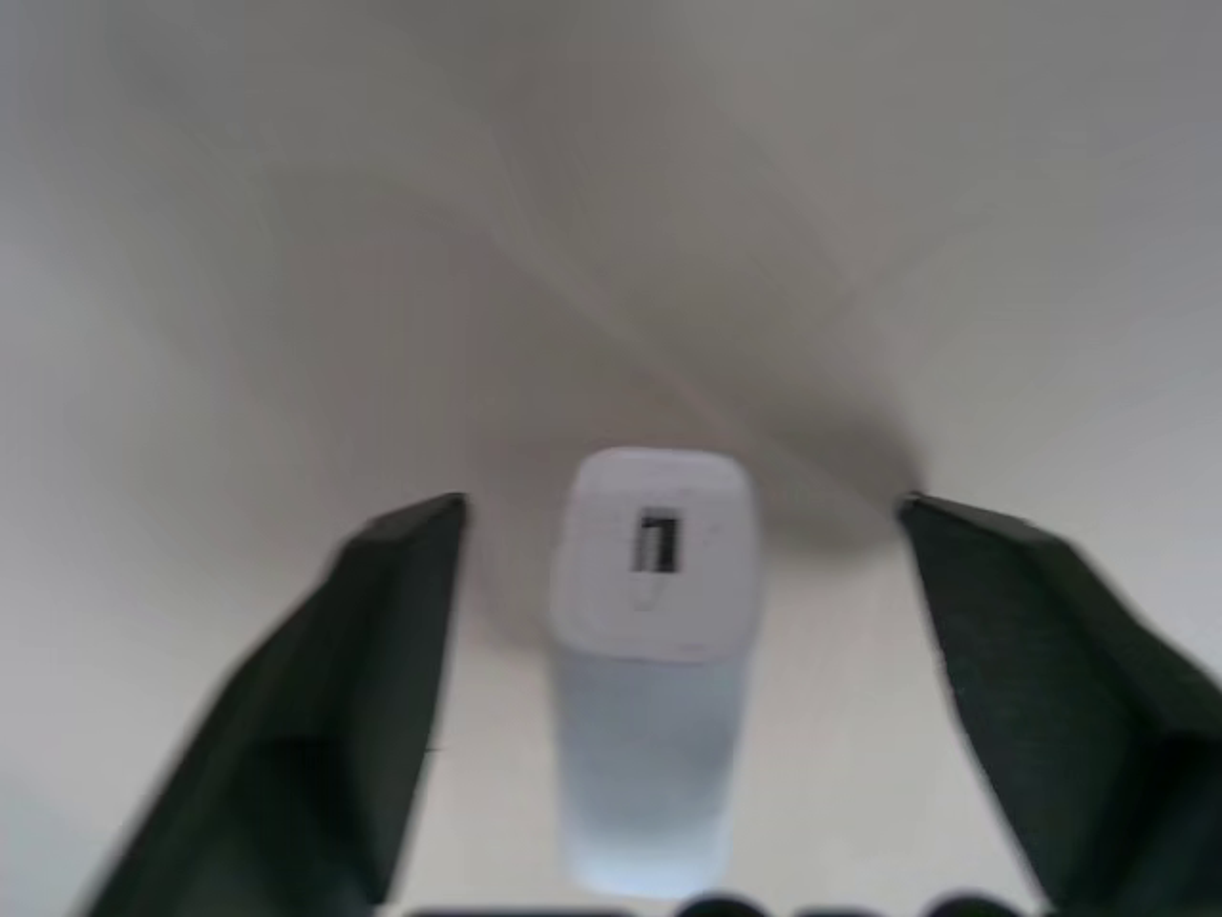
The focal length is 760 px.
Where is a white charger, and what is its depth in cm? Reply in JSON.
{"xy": [655, 577], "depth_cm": 8.7}
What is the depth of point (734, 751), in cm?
8.8
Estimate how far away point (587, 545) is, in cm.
9.0
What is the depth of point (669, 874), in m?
0.099
